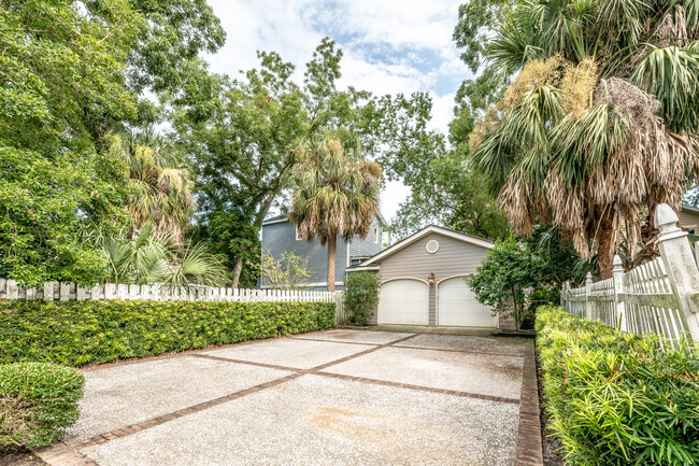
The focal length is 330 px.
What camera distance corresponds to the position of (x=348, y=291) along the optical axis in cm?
1235

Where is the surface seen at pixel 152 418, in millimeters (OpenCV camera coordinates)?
(-1836, 1721, 3096)

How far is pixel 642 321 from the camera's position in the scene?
2.59 meters

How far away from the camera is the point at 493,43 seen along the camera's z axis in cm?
687

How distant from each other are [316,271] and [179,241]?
731 cm

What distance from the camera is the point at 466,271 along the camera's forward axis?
1170 cm

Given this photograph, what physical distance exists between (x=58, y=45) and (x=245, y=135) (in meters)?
12.4

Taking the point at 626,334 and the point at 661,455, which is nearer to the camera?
the point at 661,455

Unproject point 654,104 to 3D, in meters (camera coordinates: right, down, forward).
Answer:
(4.12, -1.73, 4.49)

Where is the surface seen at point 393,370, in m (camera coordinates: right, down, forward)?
(0.67, 2.10, 5.08)

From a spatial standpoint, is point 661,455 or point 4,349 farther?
point 4,349

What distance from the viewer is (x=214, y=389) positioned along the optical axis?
13.2ft

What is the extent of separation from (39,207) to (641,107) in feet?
25.0

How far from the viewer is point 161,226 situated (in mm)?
10000

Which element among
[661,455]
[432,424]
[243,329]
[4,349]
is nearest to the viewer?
[661,455]

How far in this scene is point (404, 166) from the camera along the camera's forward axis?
19.2 meters

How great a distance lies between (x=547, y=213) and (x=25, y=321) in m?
7.95

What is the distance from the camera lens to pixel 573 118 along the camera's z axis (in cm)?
482

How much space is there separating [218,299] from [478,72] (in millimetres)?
15560

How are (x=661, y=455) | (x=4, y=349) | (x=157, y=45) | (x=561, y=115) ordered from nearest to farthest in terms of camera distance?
1. (x=661, y=455)
2. (x=4, y=349)
3. (x=561, y=115)
4. (x=157, y=45)

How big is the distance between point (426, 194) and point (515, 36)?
11.8 meters

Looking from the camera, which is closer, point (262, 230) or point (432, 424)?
point (432, 424)

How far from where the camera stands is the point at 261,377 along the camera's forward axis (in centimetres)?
459
